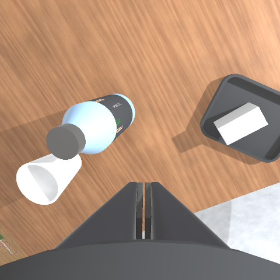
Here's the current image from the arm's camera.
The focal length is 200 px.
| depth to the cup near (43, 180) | 33 cm. |
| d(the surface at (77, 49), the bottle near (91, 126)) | 16 cm. |
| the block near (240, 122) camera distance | 24 cm. |
